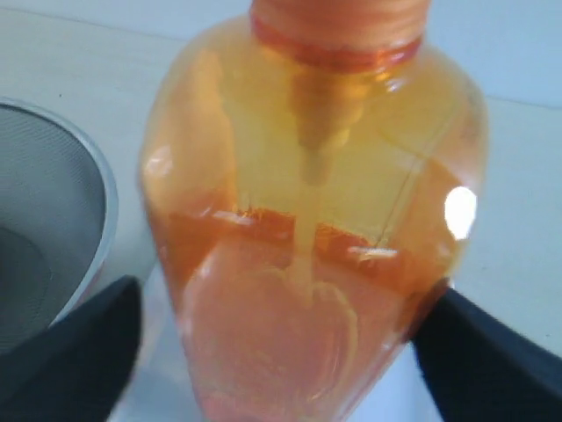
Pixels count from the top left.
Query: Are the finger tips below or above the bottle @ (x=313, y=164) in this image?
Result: Below
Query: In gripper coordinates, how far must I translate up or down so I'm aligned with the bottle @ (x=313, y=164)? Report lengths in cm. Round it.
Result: Down: 4 cm
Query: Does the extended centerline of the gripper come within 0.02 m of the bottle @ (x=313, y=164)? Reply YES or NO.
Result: NO
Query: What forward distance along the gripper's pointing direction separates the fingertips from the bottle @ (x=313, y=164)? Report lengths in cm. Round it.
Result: Approximately 27 cm
